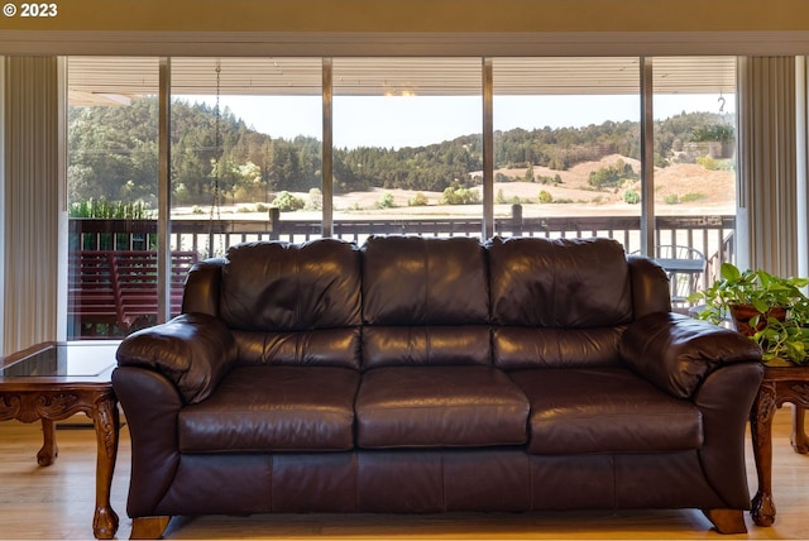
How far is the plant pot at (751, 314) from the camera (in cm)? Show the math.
Opposite edges: (730, 311), (786, 315)
True size ~ 23.9 cm
Apparent size = sqrt((786 - 730)**2 + (315 - 311)**2) = 56 px
Focal length ~ 650 px
Distance = focal length * true size / apparent size = 650 * 23.9 / 56 = 277.4 cm
